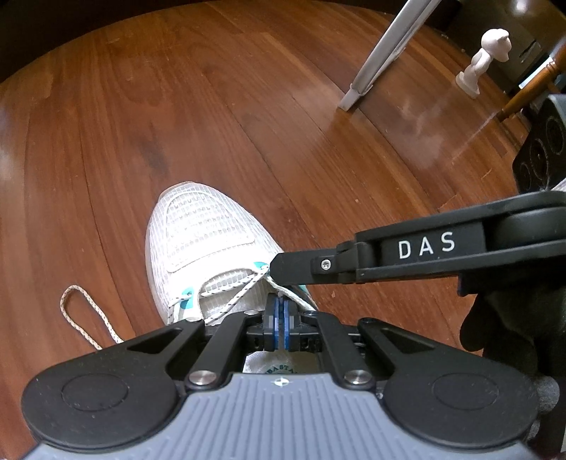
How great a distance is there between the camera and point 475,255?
6.5cm

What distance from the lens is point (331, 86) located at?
0.348 metres

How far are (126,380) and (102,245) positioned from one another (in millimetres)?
186

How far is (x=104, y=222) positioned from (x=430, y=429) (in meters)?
0.257

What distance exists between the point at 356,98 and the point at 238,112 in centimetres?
16.4

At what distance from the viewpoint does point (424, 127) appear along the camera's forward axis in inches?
14.65

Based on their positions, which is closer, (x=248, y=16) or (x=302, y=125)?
(x=302, y=125)

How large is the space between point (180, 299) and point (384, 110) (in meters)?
0.389

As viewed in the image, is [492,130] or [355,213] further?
[492,130]

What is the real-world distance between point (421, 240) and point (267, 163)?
20.8 centimetres

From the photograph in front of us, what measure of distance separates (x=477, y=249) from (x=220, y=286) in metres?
0.120

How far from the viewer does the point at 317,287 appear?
0.747ft

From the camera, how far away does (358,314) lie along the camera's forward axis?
228 mm

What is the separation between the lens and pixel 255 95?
0.302 metres

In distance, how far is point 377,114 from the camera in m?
0.348

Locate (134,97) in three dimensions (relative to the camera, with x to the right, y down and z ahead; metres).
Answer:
(-0.182, -0.173, 0.261)

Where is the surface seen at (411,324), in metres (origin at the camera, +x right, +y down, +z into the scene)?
(0.133, 0.090, 0.236)

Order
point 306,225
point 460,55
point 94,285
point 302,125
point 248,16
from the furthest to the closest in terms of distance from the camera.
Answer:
1. point 460,55
2. point 248,16
3. point 302,125
4. point 306,225
5. point 94,285

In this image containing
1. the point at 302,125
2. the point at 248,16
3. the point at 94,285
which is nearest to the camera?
the point at 94,285

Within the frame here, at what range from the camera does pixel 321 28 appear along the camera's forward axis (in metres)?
0.442

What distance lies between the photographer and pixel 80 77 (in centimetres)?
25.8

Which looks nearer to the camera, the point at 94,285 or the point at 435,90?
the point at 94,285

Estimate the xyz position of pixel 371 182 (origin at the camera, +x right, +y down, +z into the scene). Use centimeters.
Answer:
(10.6, -6.1, 28.9)
